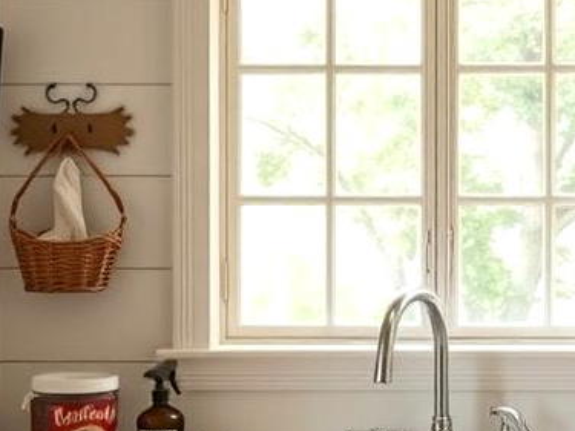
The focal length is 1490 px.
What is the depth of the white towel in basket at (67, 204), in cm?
306.6
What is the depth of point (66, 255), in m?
3.04
